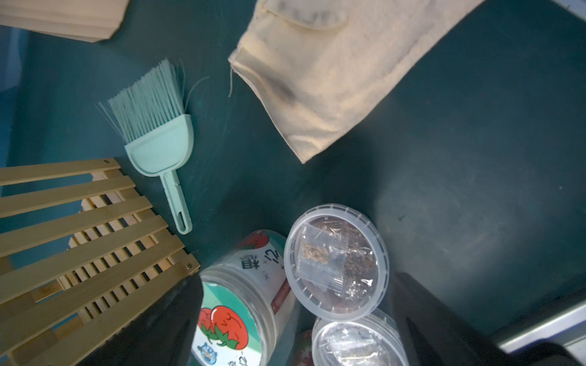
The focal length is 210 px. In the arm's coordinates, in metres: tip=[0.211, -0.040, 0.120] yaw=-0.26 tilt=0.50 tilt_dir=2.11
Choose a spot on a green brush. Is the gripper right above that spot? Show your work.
Green brush: pixel (147, 111)
Spot straight below the gripper: (321, 240)
Offset right in the picture: about -0.253 m
Offset up in the picture: about 0.100 m
Picture right, in the arm's axes = (cos(yaw), sin(yaw)) = (cos(-0.26), sin(-0.26)) = (0.966, -0.257)
Picture up, in the arm's axes = (-sin(yaw), cos(yaw)) = (0.257, 0.966)
Move = offset right * picture right + offset up * picture up = -0.253 * (0.966, -0.257) + 0.100 * (0.257, 0.966) = (-0.219, 0.162) m
New position = tip + move = (0.211, -0.040) + (-0.219, 0.162) = (-0.008, 0.122) m
Length of the move = sqrt((-0.219)^2 + 0.162^2) = 0.272 m
Lined up (within 0.02 m)? 0.272 >= 0.02, so no
